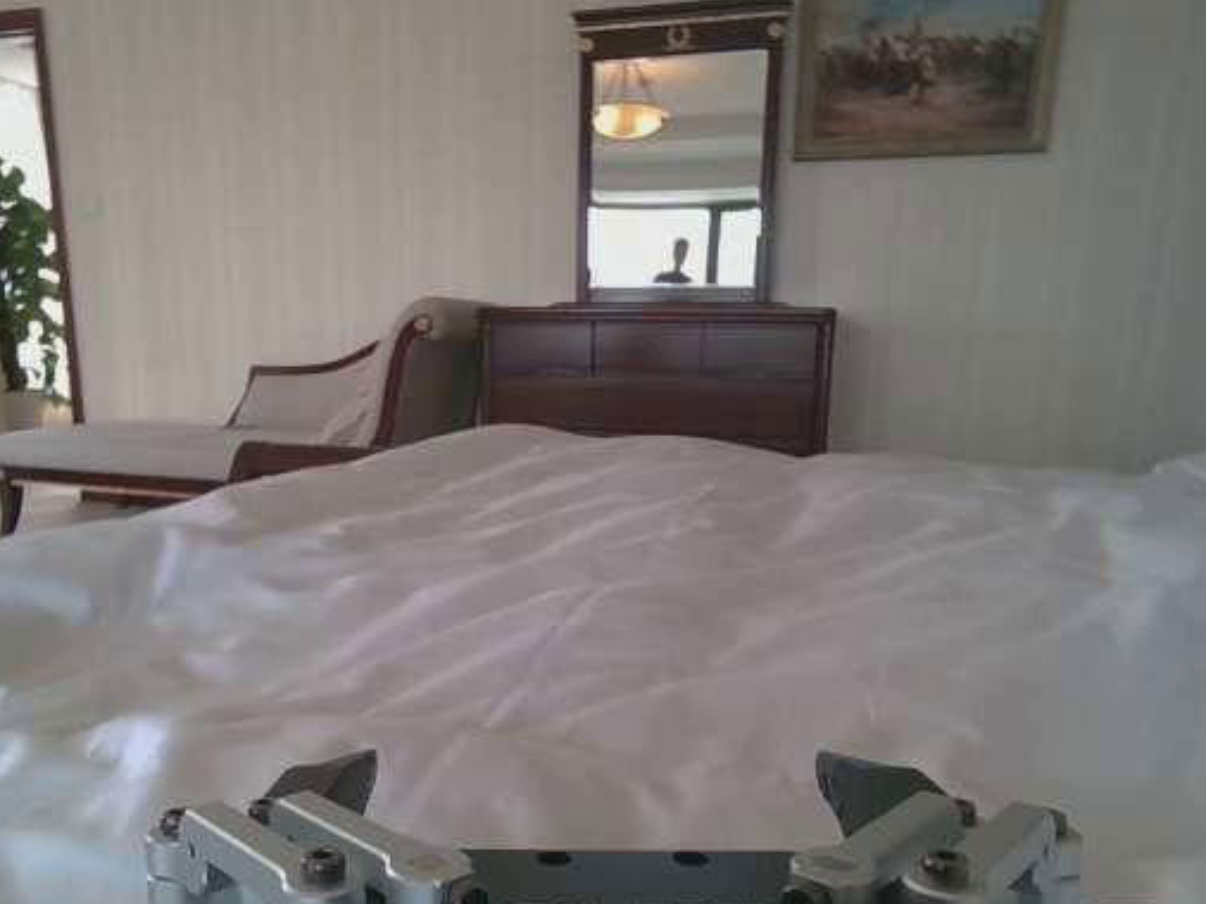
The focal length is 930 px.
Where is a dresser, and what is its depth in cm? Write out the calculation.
Position in the image: (738, 372)
Edges: (483, 358), (829, 382)
Size in pixels = √((829 − 483)² + (382 − 358)²) = 347 px
True size ≈ 112.2 cm
Depth = focal length × true size ÷ size in pixels = 930 × 112.2 ÷ 347 = 300.7 cm
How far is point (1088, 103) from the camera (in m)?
2.90
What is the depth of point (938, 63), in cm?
298.3
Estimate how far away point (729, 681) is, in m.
0.50
